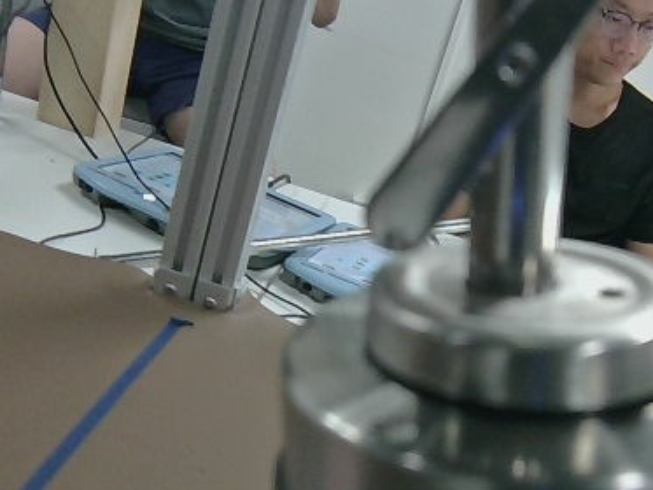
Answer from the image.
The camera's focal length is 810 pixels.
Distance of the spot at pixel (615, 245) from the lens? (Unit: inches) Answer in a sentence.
The spot at pixel (615, 245) lies at roughly 60.6 in from the camera.
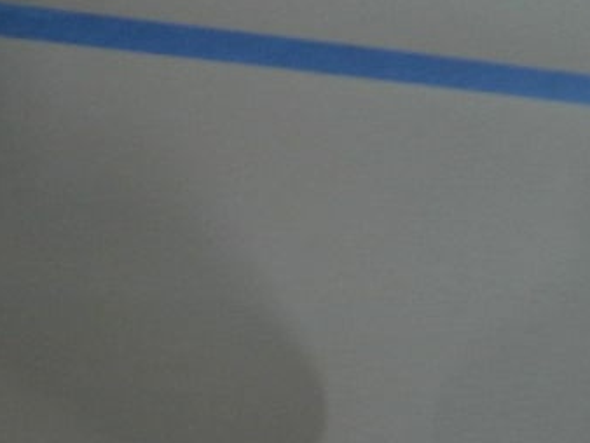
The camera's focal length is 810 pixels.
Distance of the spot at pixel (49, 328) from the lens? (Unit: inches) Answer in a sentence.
The spot at pixel (49, 328) lies at roughly 9.7 in from the camera.
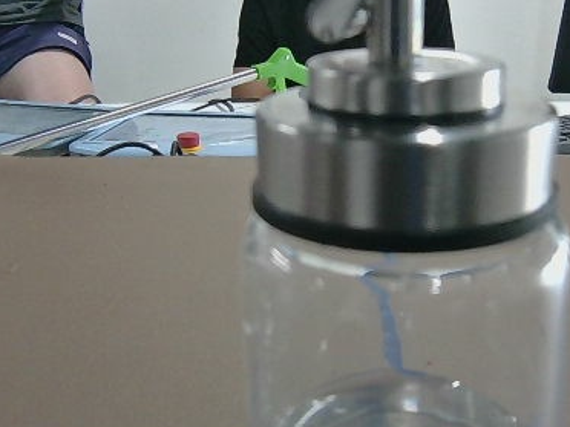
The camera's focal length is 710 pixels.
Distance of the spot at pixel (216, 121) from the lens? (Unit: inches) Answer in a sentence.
The spot at pixel (216, 121) lies at roughly 43.1 in from the camera.
